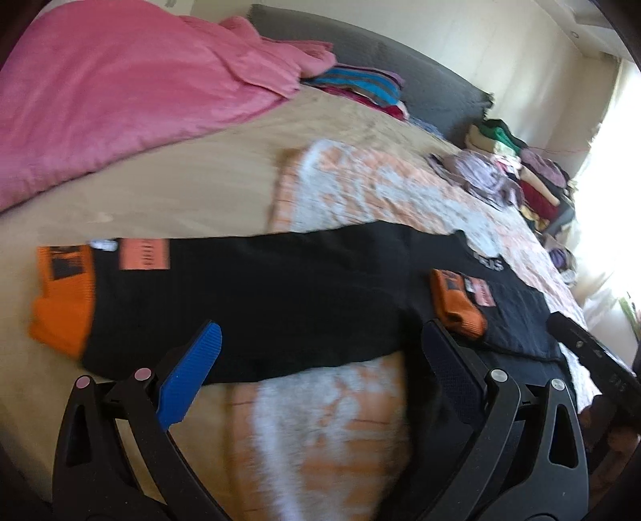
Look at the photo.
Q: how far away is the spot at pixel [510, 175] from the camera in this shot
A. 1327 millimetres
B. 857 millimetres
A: A
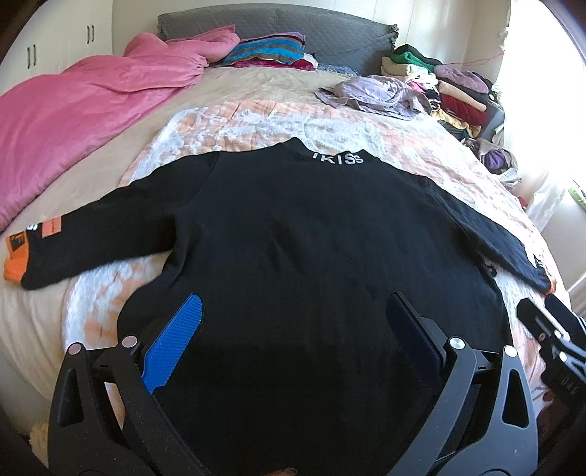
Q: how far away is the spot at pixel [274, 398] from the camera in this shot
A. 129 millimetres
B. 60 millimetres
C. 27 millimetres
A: A
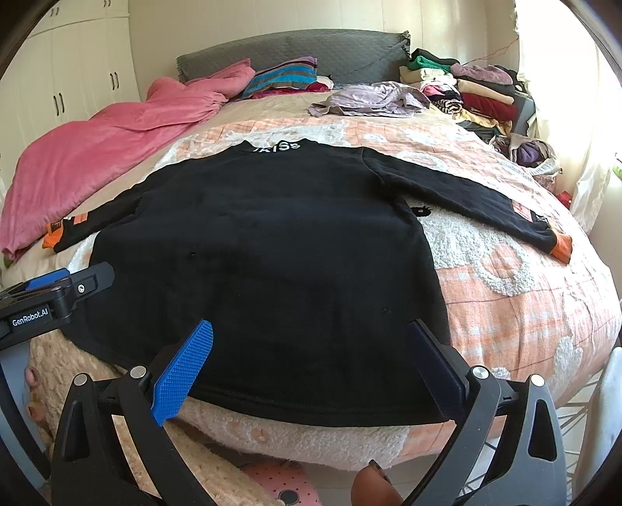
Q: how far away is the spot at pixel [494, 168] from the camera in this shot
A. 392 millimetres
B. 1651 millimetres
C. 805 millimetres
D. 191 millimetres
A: A
